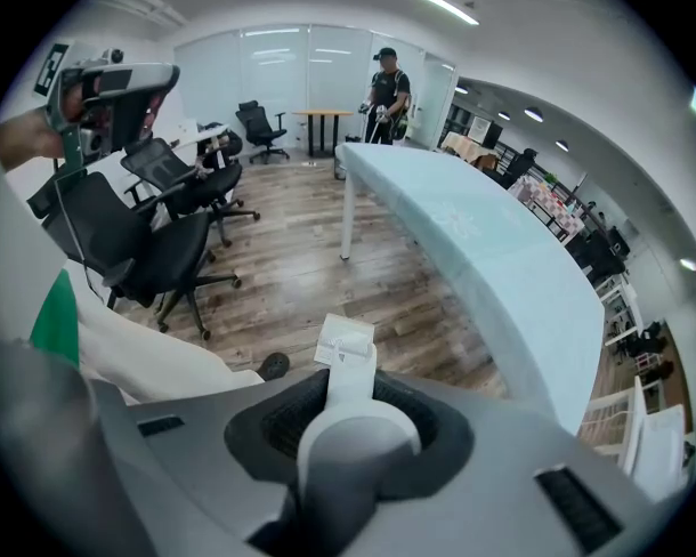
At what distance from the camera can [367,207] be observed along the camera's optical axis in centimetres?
170.9

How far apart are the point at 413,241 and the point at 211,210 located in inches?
75.21

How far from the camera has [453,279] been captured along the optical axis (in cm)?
34.7

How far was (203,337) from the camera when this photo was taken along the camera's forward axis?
0.794 meters

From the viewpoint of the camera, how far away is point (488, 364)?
863mm

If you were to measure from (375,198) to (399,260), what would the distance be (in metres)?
0.941

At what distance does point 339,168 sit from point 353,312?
73.44 inches

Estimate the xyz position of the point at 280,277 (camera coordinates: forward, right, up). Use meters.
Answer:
(1.123, -0.458, 0.006)

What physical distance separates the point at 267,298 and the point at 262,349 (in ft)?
1.055

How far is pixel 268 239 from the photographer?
1.324 metres

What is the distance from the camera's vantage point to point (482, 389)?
0.771m

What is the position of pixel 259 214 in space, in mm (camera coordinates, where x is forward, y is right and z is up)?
(1458, -816, 601)

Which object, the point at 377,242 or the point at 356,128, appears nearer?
the point at 377,242

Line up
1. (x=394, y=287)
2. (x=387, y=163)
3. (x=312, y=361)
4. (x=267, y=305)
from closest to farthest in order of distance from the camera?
(x=387, y=163)
(x=312, y=361)
(x=267, y=305)
(x=394, y=287)

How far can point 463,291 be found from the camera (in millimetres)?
326

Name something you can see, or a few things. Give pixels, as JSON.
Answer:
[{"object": "handle", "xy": [351, 414]}]

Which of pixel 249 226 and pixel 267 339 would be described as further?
pixel 249 226

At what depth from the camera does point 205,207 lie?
3.813 ft
